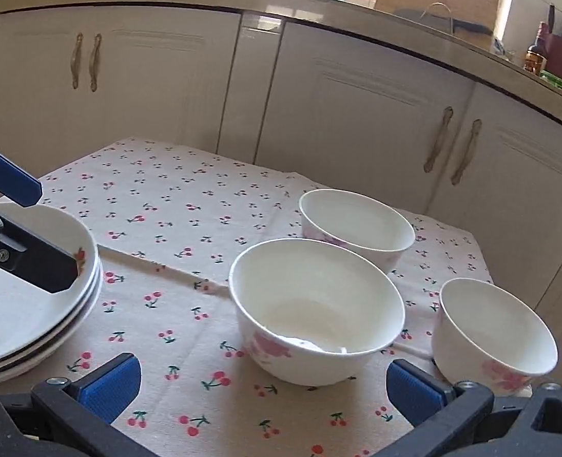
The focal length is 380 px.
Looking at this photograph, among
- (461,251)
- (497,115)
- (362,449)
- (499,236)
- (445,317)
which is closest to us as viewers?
(362,449)

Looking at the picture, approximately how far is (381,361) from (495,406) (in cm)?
18.7

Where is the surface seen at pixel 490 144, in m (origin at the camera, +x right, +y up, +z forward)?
(0.414, 0.177, 0.667)

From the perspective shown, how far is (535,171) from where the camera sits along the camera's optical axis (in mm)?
662

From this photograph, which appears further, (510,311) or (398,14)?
(398,14)

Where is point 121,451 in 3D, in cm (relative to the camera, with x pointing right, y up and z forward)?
(-2.9, -4.0, 5.6)

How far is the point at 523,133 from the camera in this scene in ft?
2.093

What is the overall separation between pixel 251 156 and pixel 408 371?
0.724m

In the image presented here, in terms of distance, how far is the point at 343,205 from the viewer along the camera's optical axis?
384 mm

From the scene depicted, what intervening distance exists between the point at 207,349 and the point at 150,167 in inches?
12.44

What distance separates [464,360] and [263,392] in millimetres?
133

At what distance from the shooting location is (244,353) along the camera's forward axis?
0.241m

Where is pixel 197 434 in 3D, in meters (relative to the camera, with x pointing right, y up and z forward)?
(-0.044, -0.109, 0.180)

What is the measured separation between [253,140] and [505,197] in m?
0.542

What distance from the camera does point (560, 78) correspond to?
84.7cm

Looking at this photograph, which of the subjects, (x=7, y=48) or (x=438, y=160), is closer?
(x=438, y=160)

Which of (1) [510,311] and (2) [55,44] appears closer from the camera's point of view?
(1) [510,311]

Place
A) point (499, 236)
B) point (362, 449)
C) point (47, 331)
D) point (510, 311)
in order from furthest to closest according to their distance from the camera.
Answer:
point (499, 236) > point (510, 311) > point (362, 449) > point (47, 331)

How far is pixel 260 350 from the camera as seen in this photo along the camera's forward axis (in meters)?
0.202

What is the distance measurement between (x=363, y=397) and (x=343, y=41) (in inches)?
25.05

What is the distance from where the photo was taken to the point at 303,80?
27.85 inches

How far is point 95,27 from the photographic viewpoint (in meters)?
0.727

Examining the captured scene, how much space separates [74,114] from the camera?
83.7cm
